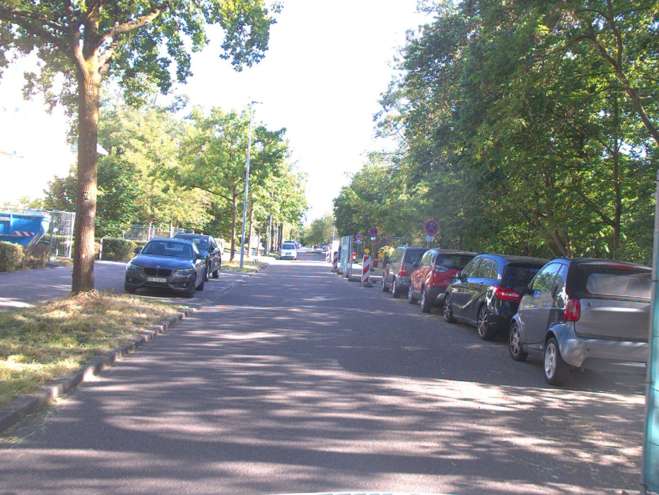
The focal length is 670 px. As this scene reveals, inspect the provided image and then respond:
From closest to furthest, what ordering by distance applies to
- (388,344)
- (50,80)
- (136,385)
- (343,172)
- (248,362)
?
(136,385) < (248,362) < (388,344) < (50,80) < (343,172)

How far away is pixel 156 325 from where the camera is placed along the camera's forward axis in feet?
37.9

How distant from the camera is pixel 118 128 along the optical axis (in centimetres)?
5852

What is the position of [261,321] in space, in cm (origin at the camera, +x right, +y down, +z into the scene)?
(-134, 140, 1341)

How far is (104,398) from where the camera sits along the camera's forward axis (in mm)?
6670

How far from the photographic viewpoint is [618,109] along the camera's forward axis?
17697mm

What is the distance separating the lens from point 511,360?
32.4 ft

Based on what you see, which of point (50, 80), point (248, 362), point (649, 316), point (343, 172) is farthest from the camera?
point (343, 172)

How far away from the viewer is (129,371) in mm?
8089

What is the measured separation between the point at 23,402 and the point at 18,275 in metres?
15.1

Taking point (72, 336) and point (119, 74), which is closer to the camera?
point (72, 336)

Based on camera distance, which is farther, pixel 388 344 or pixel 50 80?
pixel 50 80

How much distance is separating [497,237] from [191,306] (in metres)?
14.1

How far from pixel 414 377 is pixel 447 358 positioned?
5.93 feet

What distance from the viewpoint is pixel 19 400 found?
6.01m

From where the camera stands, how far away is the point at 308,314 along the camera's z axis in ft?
49.3

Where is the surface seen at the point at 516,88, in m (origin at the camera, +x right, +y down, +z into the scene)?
(4.53, -3.68, 16.28)

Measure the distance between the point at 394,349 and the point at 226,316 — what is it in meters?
4.94

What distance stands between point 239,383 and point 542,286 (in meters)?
4.57

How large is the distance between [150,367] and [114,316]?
12.7 ft

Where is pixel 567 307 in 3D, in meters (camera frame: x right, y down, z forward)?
(2.85, 0.68, 8.06)

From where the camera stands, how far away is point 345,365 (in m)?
8.81

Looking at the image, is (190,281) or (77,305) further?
(190,281)
